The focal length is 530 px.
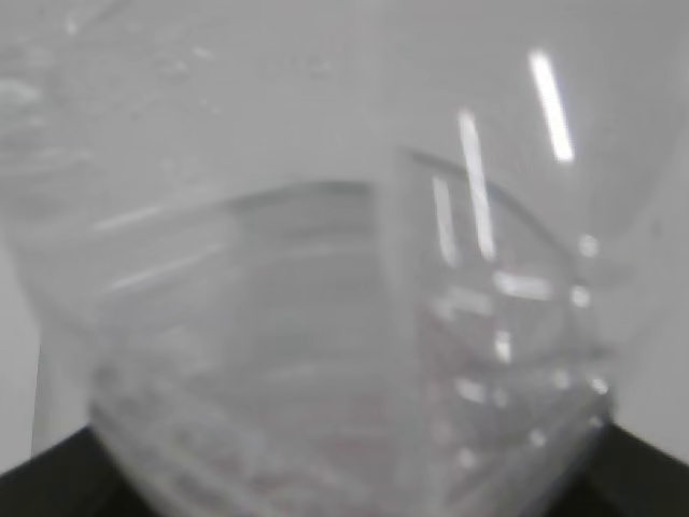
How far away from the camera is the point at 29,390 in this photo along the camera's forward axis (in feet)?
1.475

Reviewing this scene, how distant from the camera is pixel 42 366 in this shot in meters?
0.460

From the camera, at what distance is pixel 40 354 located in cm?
46.4
